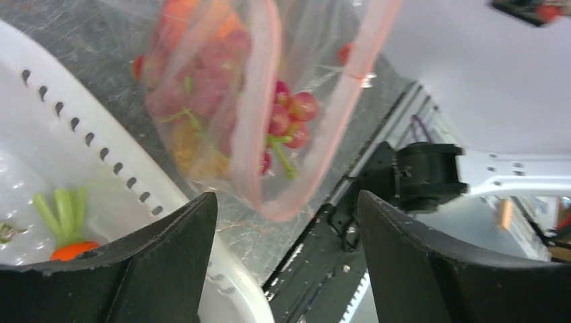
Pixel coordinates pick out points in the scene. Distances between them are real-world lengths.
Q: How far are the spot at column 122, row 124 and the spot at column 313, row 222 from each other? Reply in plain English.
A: It's about 26.8 centimeters.
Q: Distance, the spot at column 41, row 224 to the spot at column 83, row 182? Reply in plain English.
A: Somewhere around 5.2 centimeters.
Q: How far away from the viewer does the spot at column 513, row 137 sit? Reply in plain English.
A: Roughly 60.1 centimeters from the viewpoint.
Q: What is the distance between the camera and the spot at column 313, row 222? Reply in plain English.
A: Approximately 41.1 centimeters.
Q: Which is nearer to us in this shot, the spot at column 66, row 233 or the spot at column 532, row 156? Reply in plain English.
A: Should be the spot at column 66, row 233.
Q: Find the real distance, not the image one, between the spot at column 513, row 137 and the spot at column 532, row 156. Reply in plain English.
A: About 31.4 centimeters.
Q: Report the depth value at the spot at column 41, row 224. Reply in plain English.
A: The camera is 25.8 centimeters from the spot at column 41, row 224.
